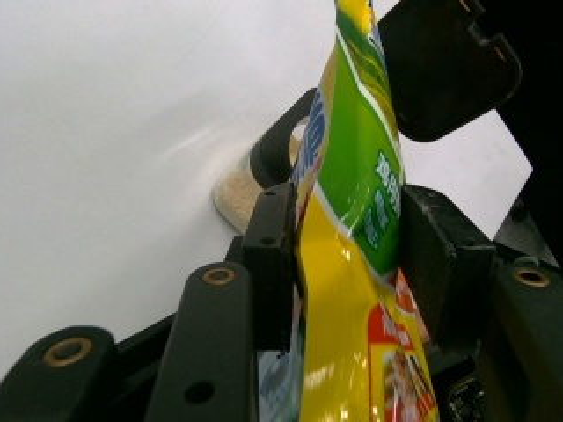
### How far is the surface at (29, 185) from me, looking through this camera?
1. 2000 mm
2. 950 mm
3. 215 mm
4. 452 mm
3

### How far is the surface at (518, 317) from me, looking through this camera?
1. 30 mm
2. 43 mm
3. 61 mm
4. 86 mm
3

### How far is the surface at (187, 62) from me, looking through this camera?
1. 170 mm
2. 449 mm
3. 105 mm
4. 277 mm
4

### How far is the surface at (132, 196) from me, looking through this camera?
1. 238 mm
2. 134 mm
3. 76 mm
1

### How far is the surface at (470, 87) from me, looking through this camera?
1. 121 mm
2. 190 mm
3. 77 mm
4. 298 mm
2

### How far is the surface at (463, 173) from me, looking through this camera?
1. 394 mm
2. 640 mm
1

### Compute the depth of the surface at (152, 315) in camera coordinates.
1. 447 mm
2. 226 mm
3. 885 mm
2

